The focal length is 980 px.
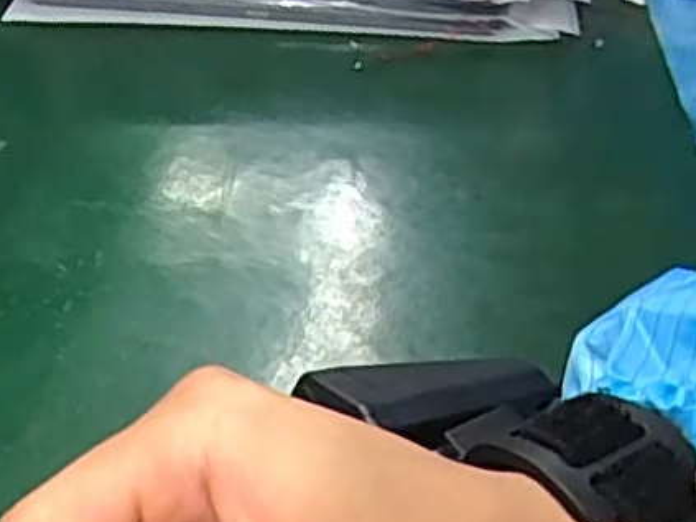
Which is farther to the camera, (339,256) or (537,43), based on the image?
(537,43)

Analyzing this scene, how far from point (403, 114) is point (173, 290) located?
0.165m

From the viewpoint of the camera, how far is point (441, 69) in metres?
0.493

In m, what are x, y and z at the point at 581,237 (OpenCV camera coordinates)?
(0.090, -0.010, 0.393)

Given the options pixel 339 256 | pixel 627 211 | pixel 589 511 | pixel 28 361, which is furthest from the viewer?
pixel 627 211

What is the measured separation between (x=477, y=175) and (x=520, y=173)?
1.8 centimetres

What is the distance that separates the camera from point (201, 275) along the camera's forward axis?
1.173ft

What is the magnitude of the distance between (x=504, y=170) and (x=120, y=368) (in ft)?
0.627

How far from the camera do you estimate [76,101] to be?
454mm

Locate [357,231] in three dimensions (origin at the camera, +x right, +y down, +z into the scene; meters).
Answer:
(0.003, -0.012, 0.385)

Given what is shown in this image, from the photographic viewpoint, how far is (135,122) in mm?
435

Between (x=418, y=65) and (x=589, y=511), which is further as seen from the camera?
(x=418, y=65)

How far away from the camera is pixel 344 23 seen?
1.676ft

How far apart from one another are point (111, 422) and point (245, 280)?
78mm

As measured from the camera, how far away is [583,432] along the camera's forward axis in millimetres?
211

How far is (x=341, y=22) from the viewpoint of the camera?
0.512 m

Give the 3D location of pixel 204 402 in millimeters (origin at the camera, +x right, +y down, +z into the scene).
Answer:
(-26, 25, 174)

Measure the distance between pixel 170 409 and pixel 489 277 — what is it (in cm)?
21.3

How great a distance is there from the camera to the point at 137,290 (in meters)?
0.351

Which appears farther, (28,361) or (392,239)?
(392,239)

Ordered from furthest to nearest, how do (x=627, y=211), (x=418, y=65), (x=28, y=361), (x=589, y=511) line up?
(x=418, y=65) > (x=627, y=211) > (x=28, y=361) > (x=589, y=511)

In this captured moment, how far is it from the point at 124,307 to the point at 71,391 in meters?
0.041

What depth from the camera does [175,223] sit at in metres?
0.380
